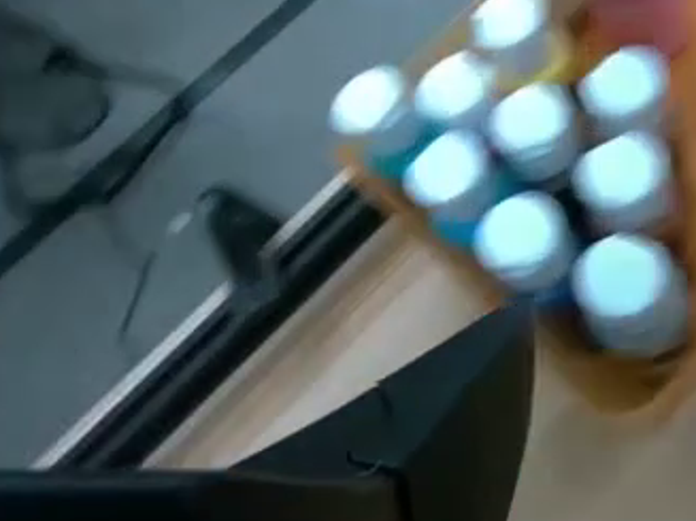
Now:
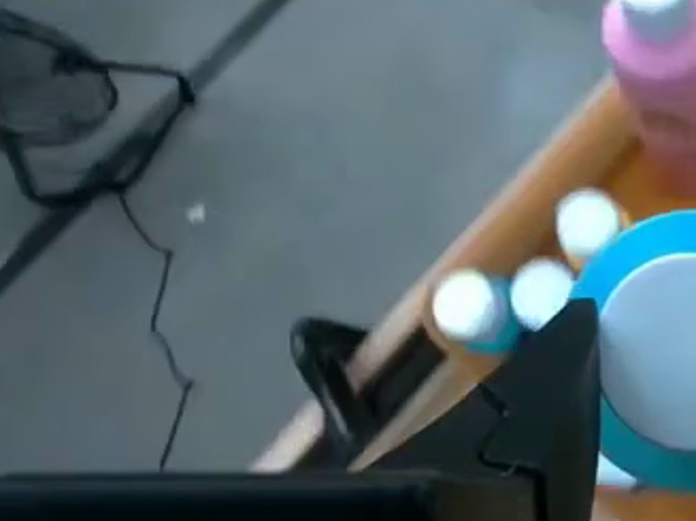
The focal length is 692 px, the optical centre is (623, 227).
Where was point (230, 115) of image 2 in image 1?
[223, 129]
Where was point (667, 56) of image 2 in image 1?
out of view
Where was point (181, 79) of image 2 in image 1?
[175, 98]
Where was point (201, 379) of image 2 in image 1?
hidden
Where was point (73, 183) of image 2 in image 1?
[62, 192]
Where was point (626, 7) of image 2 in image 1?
out of view
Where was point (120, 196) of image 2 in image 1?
[105, 205]
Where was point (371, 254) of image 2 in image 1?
hidden
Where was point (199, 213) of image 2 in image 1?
[182, 222]
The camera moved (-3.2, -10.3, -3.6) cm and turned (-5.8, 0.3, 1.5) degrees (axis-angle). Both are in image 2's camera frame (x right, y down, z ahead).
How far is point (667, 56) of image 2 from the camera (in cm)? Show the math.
In image 1: out of view, so can't triangulate
Depth by eye ≈ 25.9 cm
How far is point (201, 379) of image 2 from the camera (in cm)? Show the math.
In image 1: hidden, so can't triangulate
Depth by eye ≈ 136.7 cm
